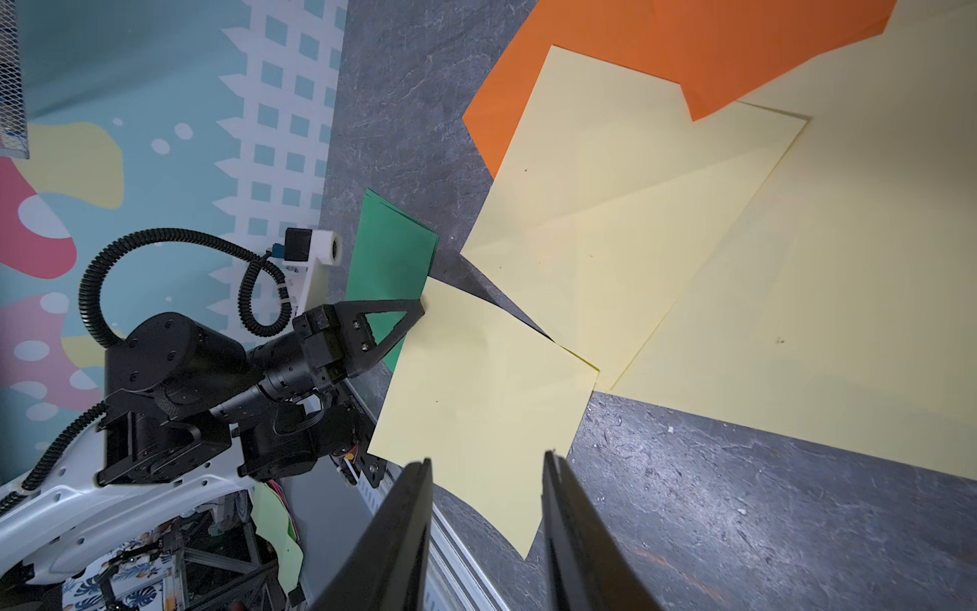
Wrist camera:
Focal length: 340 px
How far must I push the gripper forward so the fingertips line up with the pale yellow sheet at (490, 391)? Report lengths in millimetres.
Approx. 207 millimetres

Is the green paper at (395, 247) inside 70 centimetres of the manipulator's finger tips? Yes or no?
Yes

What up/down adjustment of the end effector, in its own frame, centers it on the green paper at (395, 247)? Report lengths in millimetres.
62 millimetres down

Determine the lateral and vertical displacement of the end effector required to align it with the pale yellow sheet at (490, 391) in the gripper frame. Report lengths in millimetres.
7 millimetres to the right, 146 millimetres down

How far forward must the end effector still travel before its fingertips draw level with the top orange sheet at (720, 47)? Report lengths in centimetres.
Approx. 18.8 centimetres

